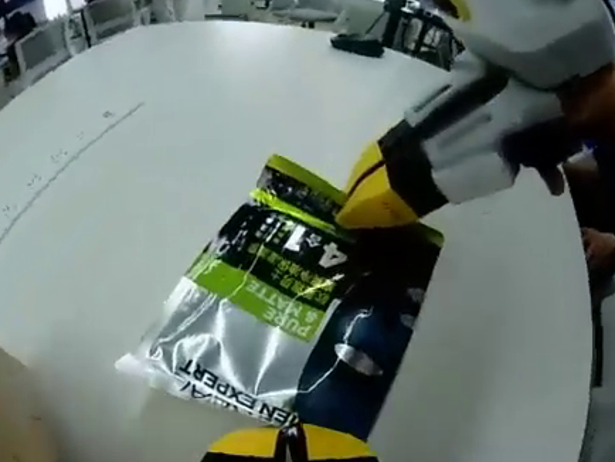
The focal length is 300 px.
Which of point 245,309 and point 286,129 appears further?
point 286,129

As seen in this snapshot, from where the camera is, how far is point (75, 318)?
15.0 centimetres

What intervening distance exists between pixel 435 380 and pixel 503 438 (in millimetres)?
70

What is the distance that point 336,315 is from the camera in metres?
0.142

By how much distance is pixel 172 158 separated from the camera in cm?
24.8

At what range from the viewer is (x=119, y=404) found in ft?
0.404

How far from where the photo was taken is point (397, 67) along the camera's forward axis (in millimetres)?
459

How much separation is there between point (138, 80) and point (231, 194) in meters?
0.332

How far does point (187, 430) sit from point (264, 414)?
5.2cm

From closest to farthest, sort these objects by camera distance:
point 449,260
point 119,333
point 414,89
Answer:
point 119,333
point 449,260
point 414,89

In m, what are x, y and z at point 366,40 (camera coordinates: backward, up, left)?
(-0.468, 0.361, -0.110)

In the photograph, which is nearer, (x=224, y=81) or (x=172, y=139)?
(x=172, y=139)

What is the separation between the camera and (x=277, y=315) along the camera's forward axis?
136mm

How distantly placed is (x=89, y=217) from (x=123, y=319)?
107 mm

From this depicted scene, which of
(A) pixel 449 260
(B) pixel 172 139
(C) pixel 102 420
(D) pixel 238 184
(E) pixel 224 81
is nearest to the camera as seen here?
(C) pixel 102 420

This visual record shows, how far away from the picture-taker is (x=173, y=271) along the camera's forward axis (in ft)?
0.587

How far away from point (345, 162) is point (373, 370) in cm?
18.2

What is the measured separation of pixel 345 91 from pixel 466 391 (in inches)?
13.81

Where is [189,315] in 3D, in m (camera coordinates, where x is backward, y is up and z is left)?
(-0.129, -0.039, 0.056)

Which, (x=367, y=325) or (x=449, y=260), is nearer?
(x=367, y=325)

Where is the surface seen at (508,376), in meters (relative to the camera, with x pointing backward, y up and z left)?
(-0.154, -0.092, -0.142)

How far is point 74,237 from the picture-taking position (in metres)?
0.189

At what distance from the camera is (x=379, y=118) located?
319mm
